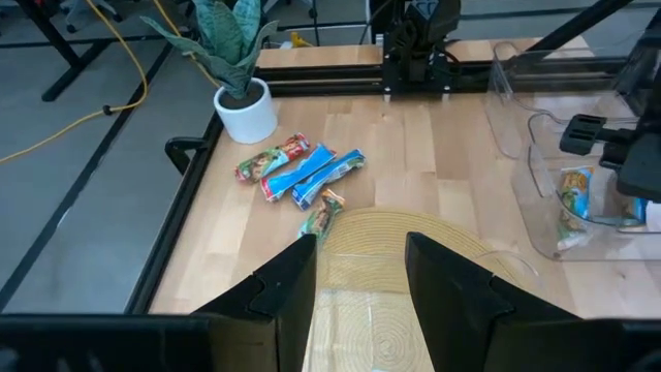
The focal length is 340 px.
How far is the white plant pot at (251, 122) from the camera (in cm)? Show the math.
True size ≈ 9.0 cm
Edge pixels: (222, 120), (272, 104)
Size in the image = √((272 - 222)² + (120 - 104)²) = 52 px
Depth = focal length · true size / size in the image = 340 · 9.0 / 52 = 58.8 cm
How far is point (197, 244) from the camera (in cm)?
48.9
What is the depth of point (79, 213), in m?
1.730
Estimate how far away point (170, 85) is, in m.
2.344
